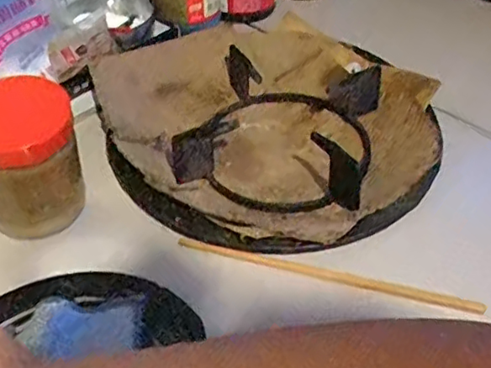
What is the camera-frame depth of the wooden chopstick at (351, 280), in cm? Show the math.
Opposite edges: (177, 241), (486, 310)
Actual size across the line of sight ≈ 25.0 cm
Apparent size = √((486 − 177)² + (310 − 241)²) = 317 px
Focal length ≈ 580 px
Depth = focal length × actual size / apparent size = 580 × 25.0 / 317 = 45.7 cm
